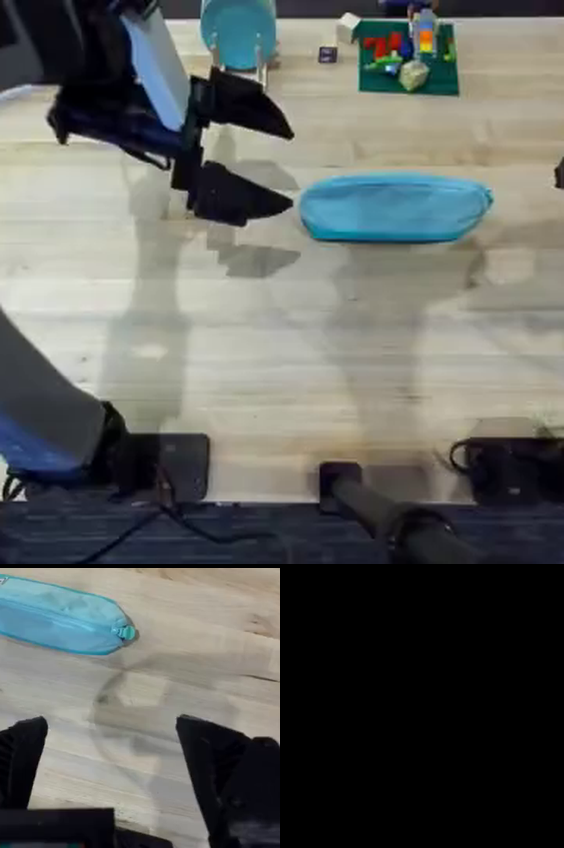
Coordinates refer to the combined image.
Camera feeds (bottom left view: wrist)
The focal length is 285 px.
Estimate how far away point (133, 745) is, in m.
0.433
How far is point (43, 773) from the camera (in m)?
0.449
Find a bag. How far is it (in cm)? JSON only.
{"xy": [40, 621], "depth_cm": 34.3}
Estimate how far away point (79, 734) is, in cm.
43.7
